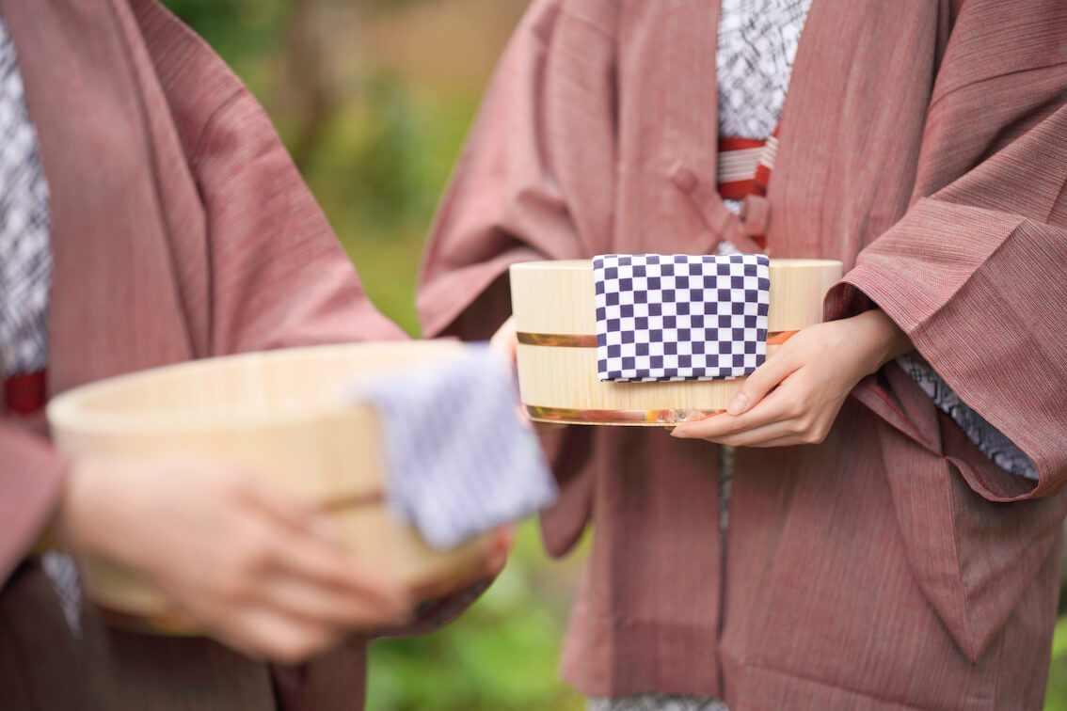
Please tell me how long the wooden bath bucket at (269,444) is. Measure in inches. Leave out the unit.
8.5
Where along the depth axis is the wooden bath bucket at (269,444), counting from the camera, in inches? Leave out the unit.
23.2
Distance of the navy and white checkered cloth at (459,448) from the lens, in inches? Leave out the unit.
24.8
